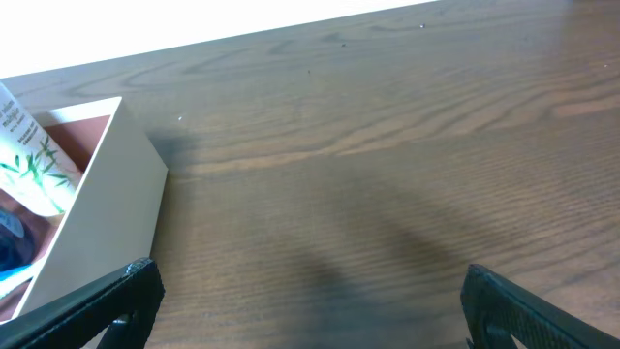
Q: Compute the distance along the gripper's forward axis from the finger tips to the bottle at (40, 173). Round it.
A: Along the tool axis, the bottle at (40, 173) sits beyond the tool tip by 15 centimetres.
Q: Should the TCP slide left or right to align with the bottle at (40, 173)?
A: Compared with the jaws, the bottle at (40, 173) is off to the left.
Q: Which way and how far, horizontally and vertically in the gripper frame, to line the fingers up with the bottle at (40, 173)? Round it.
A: The sideways and vertical offset from the gripper's axis to the bottle at (40, 173) is 21 centimetres left and 3 centimetres down.
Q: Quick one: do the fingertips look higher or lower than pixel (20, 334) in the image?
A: In the image, the fingertips appear higher than pixel (20, 334).
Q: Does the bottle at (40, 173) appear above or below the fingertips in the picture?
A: In the picture, the bottle at (40, 173) is above the fingertips.
